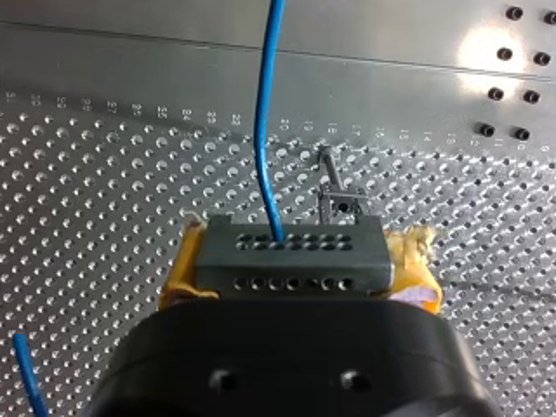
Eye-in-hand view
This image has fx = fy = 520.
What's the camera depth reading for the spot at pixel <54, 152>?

47.5 cm.

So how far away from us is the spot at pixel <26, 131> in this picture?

47.0 cm.

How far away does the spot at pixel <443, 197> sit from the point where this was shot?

47.7 cm.

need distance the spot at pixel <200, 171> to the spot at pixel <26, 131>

15.3 cm.

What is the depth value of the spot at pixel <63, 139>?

47.1 cm.

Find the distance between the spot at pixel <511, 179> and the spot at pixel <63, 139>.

40.2 cm.

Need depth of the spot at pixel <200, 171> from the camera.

47.6 cm.

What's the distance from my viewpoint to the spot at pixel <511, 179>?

46.9 cm.

